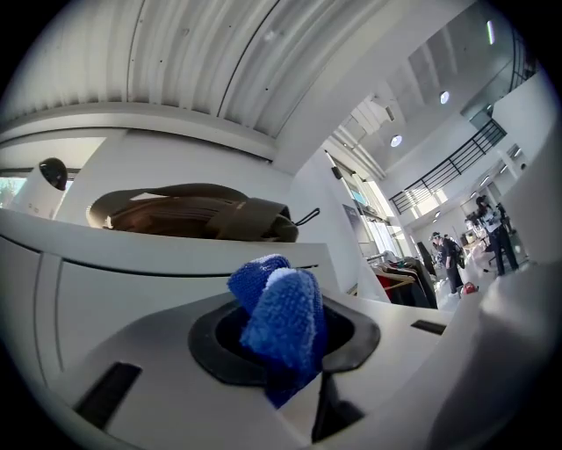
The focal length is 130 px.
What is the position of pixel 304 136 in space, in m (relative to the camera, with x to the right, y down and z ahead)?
(0.159, -0.611, 0.826)

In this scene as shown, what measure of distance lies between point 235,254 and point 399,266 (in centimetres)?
114.5

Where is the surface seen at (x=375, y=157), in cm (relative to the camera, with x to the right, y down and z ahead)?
(374.3, -263.5, 432.6)

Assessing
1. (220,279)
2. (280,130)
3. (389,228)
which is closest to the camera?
(220,279)

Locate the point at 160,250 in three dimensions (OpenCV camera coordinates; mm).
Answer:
(-94, 20, 81)

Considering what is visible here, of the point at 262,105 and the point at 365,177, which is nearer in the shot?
the point at 262,105

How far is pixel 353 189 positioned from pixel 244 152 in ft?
11.090

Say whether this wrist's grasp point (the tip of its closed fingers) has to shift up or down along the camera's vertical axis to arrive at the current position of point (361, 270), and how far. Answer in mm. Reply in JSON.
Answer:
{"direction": "down", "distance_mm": 203}

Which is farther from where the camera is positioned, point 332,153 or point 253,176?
point 332,153

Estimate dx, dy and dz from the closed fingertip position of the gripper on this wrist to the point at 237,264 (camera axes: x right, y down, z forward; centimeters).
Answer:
(-4.7, -1.7, 0.0)

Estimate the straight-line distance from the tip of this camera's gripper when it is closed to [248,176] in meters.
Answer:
0.829

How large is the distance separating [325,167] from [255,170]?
47.00 inches

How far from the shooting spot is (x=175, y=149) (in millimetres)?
599

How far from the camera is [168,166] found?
540 mm

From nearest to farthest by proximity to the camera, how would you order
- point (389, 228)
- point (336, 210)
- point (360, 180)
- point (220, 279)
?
point (220, 279), point (336, 210), point (389, 228), point (360, 180)

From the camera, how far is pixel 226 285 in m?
0.098

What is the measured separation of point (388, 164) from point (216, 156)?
22.463ft

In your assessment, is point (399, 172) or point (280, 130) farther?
point (399, 172)

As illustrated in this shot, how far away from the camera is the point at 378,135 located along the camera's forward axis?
3.526 m

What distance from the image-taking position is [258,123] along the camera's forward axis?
34.86 inches

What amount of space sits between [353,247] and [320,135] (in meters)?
0.966

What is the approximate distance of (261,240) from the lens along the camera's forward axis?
13.7cm

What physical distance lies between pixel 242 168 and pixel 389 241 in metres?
4.057

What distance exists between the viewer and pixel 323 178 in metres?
1.459

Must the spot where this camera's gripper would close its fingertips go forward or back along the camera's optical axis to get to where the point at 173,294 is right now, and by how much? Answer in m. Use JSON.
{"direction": "back", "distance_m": 0.037}

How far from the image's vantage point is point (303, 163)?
1.026 m

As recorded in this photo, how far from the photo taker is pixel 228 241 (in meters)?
0.116
